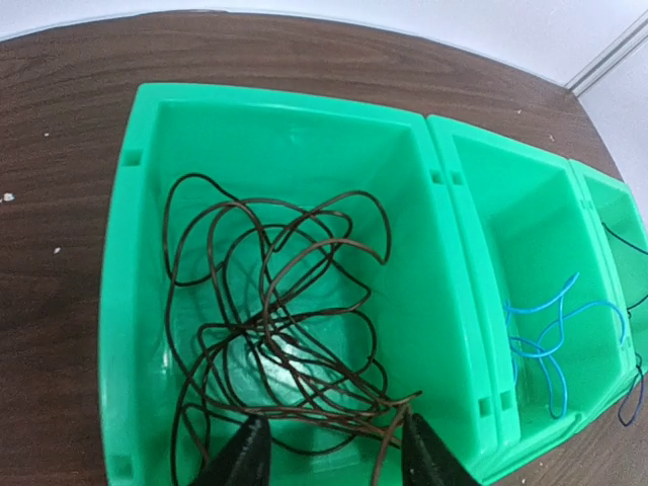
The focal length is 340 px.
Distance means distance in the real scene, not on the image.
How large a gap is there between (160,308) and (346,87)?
0.707 feet

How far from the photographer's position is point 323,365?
6.35 inches

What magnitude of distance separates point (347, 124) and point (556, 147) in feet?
1.16

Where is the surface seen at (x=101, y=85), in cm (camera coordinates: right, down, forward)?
(-16.1, -11.7, 18.1)

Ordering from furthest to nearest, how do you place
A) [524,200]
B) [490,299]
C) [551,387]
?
[524,200]
[551,387]
[490,299]

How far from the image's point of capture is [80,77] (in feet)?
0.58

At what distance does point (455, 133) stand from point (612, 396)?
0.609ft

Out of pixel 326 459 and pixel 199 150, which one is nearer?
pixel 199 150

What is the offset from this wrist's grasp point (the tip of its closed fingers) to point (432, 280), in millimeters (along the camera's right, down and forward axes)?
(37, -42, 31)

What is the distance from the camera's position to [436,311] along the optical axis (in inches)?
4.81

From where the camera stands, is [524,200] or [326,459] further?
[524,200]

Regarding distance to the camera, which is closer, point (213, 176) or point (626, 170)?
point (213, 176)

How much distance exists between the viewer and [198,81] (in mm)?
207

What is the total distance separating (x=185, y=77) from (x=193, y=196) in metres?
0.11

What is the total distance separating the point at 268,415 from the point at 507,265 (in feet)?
0.62

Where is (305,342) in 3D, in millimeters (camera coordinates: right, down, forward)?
(-14, 45, 166)

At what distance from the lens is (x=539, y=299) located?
199 millimetres

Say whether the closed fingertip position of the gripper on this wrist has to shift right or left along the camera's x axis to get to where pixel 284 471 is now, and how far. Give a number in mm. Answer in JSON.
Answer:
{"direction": "left", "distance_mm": 25}

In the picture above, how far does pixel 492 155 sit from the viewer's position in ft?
0.53

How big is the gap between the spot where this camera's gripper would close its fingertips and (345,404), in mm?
72

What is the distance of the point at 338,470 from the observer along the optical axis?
146 mm

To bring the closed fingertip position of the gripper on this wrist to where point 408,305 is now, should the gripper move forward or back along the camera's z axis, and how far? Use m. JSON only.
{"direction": "forward", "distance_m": 0.047}

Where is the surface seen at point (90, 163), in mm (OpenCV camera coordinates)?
(-143, -53, 162)

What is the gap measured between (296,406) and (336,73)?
0.795 feet

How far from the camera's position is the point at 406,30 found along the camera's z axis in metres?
0.35

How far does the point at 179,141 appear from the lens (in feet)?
0.40

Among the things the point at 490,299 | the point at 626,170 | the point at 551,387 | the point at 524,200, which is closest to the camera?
the point at 490,299
